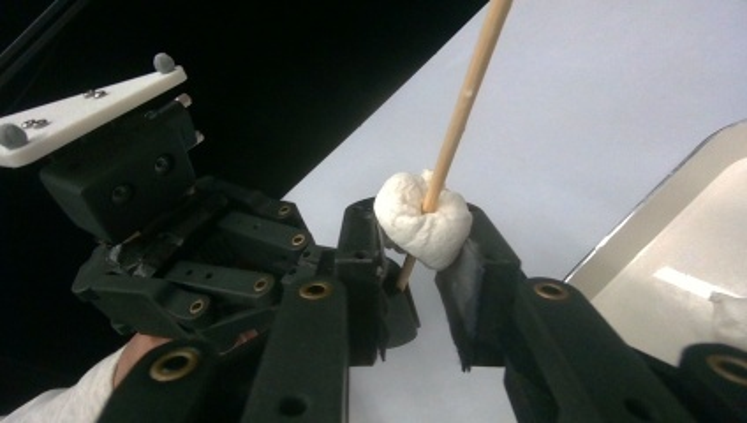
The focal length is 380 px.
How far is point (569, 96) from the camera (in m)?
0.285
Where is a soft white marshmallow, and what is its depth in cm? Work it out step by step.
Position in the image: (428, 233)
Edges: (382, 185), (462, 246)
Span in the image = sqrt((462 - 382)^2 + (246 - 185)^2) = 101 px
Actual span ≈ 2.3 cm
Distance from the camera = focal length * actual span / span in the image = 380 * 2.3 / 101 = 8.7 cm
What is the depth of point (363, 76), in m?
0.967
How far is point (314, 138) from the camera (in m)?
0.999
